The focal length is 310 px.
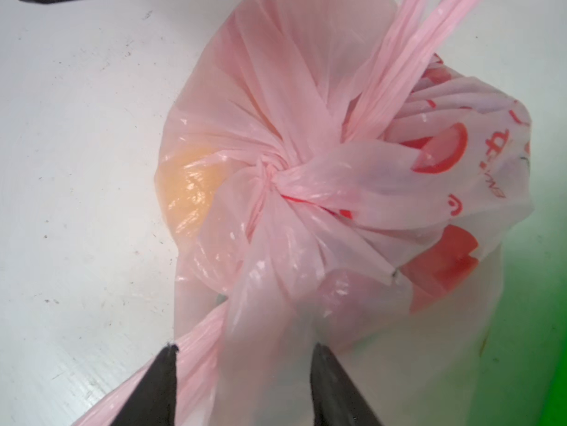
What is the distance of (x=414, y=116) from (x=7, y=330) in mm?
280

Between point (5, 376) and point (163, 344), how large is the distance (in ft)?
0.344

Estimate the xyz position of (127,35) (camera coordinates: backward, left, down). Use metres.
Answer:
(-0.264, 0.146, -0.156)

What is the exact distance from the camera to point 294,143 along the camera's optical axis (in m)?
0.135

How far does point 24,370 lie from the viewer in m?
0.199

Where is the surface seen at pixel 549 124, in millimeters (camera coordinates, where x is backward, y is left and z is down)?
(-299, -231, -75)

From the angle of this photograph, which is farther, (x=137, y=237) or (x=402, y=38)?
(x=137, y=237)

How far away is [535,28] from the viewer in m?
0.324

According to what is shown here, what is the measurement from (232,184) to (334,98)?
5.9cm

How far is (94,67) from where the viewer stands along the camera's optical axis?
0.829ft

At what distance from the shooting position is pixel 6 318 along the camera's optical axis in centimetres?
20.3

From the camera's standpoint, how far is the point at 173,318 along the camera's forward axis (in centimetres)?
22.0

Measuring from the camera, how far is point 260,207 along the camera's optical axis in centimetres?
13.6

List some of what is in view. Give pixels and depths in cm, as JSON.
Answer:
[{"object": "pink plastic bag", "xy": [288, 54], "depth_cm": 15.1}]

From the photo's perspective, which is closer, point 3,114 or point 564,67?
point 3,114

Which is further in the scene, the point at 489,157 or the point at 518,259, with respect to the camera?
the point at 518,259

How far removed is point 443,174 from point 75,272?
237mm

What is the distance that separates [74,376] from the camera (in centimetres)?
20.3
